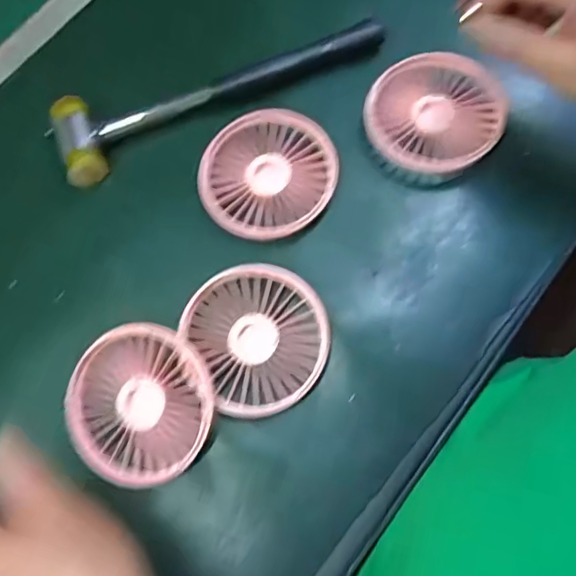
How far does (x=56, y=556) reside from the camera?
0.244 meters

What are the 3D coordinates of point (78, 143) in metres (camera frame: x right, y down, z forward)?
(-0.142, -0.098, 0.364)

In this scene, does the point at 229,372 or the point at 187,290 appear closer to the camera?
the point at 229,372

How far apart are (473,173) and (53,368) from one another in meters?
0.329

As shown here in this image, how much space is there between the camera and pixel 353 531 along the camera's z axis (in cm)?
30.2

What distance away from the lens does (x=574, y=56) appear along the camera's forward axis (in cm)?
27.8

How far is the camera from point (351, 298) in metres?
0.340

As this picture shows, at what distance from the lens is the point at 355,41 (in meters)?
0.381

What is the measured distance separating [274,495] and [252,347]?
0.086 metres

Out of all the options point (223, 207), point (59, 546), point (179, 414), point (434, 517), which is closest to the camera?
point (59, 546)

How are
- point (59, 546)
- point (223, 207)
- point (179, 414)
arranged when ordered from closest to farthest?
point (59, 546), point (179, 414), point (223, 207)

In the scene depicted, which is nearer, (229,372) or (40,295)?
(229,372)

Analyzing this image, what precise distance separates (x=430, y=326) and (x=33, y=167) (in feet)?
1.000

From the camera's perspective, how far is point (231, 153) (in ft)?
1.208

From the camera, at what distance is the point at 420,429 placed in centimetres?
32.1

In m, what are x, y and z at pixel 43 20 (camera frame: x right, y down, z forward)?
(-0.186, -0.204, 0.409)

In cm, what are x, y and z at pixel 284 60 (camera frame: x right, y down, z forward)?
(-0.2, -16.0, 37.7)

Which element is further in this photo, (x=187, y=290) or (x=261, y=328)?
(x=187, y=290)

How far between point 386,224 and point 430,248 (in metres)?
0.032

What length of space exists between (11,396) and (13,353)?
0.100 ft

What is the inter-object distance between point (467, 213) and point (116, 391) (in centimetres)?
24.9

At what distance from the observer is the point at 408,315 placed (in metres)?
0.338

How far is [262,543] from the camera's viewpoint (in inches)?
11.93
